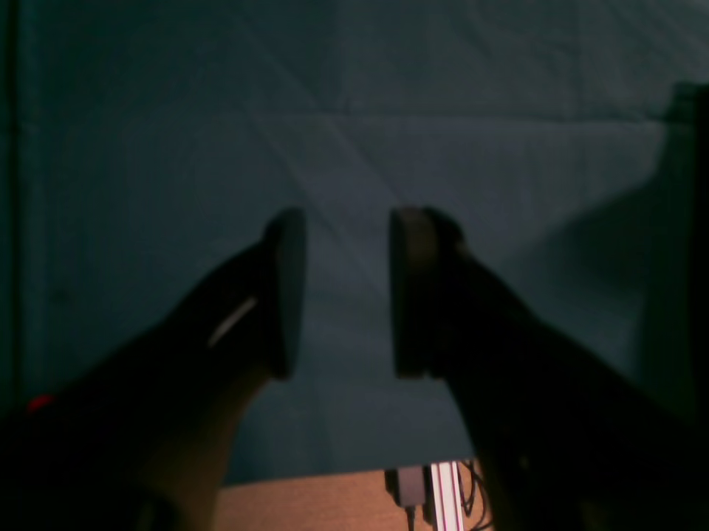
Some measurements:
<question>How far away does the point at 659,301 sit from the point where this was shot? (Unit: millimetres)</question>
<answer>Around 212 millimetres.</answer>
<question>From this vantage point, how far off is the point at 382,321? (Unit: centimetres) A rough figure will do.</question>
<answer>The camera is 20 centimetres from the point at 382,321.</answer>
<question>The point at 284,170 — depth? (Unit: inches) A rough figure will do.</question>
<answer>8 inches.</answer>
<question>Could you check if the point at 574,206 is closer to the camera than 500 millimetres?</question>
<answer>yes</answer>
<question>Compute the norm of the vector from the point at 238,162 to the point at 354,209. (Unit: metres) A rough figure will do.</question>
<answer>Around 0.06 metres, point to point.</answer>
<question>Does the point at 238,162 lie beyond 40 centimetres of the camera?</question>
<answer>no</answer>
